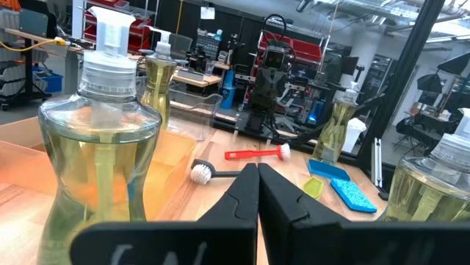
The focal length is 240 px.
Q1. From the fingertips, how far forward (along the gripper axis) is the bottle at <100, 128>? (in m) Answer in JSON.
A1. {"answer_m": 0.020}

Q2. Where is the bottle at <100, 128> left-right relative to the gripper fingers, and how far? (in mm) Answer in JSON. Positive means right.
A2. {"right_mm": -81}

